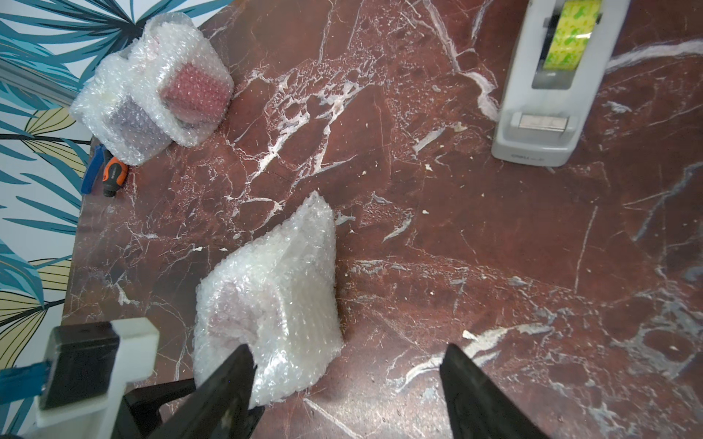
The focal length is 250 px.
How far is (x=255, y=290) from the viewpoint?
19.6 centimetres

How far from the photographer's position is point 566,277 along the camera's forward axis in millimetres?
180

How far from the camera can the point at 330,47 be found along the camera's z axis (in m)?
0.315

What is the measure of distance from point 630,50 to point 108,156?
0.776 meters

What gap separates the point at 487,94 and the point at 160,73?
36.4 cm

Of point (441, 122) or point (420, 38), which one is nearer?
point (441, 122)

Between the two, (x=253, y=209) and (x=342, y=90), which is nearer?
(x=342, y=90)

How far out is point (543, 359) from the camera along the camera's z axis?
0.583 feet

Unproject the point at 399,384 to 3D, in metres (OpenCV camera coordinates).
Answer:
(0.047, 0.137, 0.214)

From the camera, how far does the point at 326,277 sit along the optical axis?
0.227 metres

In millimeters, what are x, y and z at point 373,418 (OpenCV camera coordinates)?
(25, 167, 219)

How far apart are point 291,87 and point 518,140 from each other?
0.275m

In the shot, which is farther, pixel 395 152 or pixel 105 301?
pixel 105 301

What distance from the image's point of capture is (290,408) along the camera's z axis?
255 millimetres

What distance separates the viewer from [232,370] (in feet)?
0.261

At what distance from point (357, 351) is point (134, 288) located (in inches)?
15.93

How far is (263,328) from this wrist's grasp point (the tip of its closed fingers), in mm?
116

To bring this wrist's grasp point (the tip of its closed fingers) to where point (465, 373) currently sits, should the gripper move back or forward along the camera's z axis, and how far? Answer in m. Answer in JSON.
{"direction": "back", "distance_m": 0.018}

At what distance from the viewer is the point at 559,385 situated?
172mm

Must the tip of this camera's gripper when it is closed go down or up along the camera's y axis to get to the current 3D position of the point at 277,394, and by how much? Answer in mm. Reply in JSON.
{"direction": "down", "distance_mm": 69}

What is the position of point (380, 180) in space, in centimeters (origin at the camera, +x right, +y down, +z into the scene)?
(3.6, -3.4, 25.5)

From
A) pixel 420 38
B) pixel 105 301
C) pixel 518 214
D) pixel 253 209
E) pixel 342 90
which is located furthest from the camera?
pixel 105 301

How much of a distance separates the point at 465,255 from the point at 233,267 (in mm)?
197

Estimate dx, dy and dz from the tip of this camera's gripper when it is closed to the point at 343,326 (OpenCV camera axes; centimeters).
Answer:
(-0.2, 5.2, 15.0)

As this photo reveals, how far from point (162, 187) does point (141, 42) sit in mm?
204

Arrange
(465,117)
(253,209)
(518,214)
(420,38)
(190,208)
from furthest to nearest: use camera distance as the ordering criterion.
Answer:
(190,208) → (253,209) → (420,38) → (465,117) → (518,214)

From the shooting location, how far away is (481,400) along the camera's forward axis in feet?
0.224
